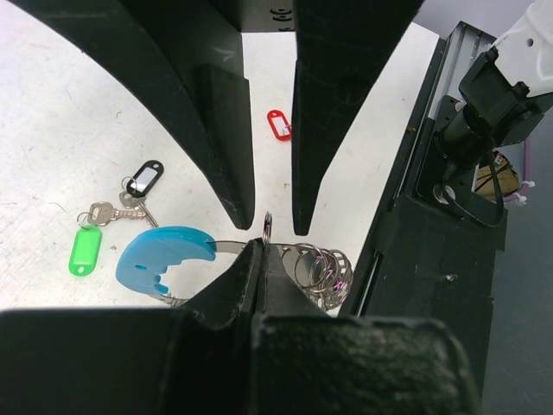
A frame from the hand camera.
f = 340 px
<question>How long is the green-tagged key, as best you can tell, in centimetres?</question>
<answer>4.8 centimetres</answer>
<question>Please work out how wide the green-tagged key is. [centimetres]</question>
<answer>2.3 centimetres</answer>
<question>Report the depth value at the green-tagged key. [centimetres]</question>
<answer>31.3 centimetres</answer>
